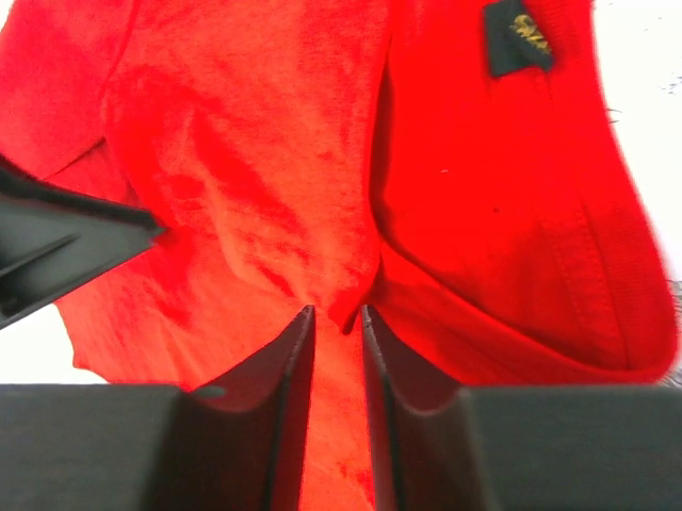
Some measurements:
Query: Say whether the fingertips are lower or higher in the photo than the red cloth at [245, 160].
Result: Lower.
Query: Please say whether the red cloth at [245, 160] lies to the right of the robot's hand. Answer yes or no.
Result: No.
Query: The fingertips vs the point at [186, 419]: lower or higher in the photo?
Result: Higher.
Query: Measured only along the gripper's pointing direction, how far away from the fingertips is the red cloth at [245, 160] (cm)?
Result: 6.2 cm.
